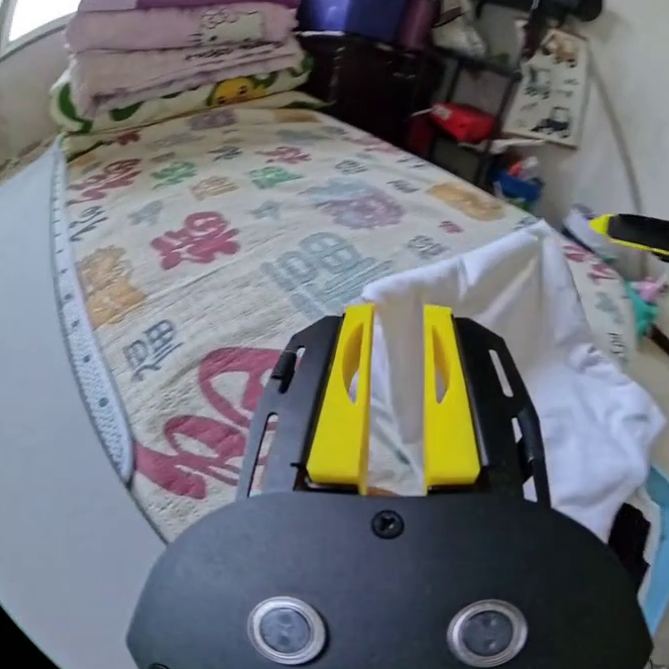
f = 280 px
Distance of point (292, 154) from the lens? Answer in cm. 61.1 cm.
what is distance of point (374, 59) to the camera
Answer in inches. 36.4 in.
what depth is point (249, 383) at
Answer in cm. 28.4 cm.
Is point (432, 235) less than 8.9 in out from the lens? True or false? False.
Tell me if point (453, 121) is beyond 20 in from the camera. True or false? True.
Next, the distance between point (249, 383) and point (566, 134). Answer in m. 1.769 m.
